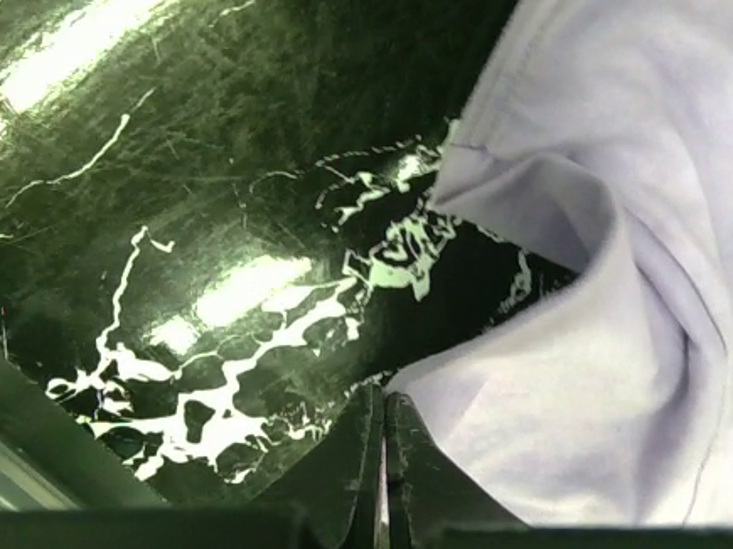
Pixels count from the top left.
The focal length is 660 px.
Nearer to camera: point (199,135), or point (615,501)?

Going with point (199,135).

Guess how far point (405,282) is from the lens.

Roughly 8.2 inches from the viewpoint.

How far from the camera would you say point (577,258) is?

About 8.0 inches.

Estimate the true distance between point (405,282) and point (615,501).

Straight line: 4.8 inches.

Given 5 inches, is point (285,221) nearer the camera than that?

No

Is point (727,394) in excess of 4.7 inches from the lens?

Yes

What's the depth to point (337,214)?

7.8 inches.

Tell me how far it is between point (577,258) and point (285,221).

It comes to 3.6 inches.

